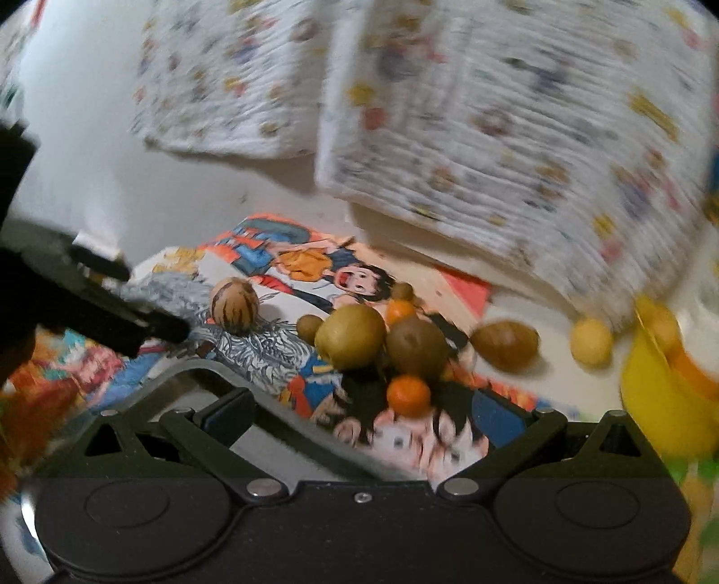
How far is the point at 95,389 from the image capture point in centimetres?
21.2

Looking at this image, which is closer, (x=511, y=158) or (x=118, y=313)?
(x=118, y=313)

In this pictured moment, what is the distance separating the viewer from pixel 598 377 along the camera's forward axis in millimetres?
328

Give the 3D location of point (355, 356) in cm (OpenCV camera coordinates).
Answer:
(-0.7, 3.6, 26.5)

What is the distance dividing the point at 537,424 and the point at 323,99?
434 millimetres

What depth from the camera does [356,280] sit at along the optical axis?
16.30 inches

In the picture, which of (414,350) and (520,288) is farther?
(520,288)

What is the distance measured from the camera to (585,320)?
344 millimetres

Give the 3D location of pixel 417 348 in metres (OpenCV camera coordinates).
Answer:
(0.041, 0.029, 0.256)

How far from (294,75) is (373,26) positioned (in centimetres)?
13.2

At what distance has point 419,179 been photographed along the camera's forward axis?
357 mm

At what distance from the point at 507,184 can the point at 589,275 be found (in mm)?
141

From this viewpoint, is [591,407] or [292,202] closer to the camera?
[591,407]

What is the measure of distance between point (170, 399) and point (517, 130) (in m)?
0.412

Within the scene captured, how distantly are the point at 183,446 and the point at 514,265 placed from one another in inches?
14.94

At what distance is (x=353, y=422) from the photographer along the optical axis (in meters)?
0.247

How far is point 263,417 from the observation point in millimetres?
227

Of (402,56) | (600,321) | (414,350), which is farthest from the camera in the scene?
(600,321)

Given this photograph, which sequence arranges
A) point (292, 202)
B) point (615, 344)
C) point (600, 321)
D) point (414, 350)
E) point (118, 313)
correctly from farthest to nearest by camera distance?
1. point (292, 202)
2. point (615, 344)
3. point (600, 321)
4. point (414, 350)
5. point (118, 313)

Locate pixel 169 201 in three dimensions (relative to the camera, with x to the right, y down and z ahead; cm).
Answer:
(-42.0, -23.3, 61.1)

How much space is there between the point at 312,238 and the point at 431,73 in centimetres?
28.1

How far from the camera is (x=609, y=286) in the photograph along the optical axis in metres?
0.315

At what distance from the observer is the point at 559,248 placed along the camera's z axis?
32.9 centimetres
